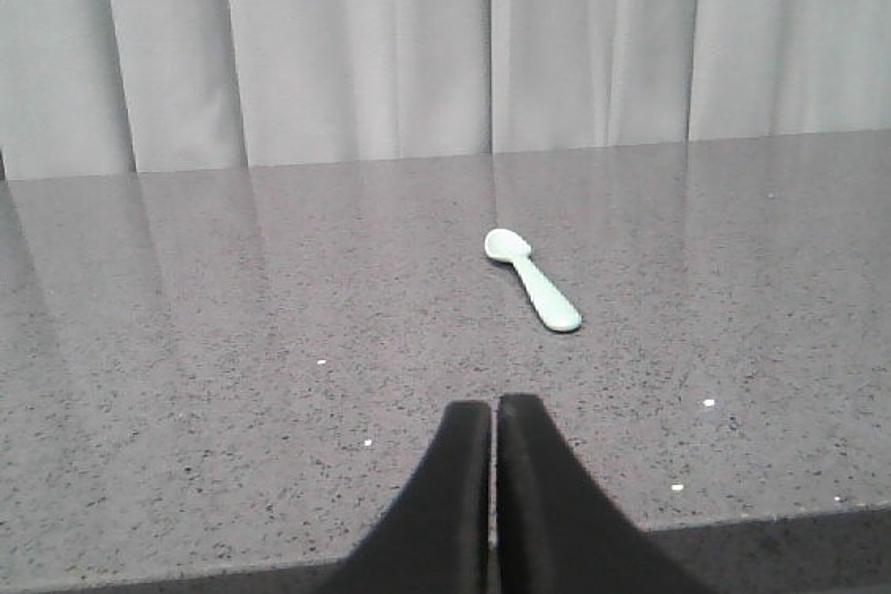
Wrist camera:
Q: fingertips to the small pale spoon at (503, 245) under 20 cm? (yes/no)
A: no
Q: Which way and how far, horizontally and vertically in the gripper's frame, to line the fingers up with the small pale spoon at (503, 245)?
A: right 1.9 cm / down 13.2 cm
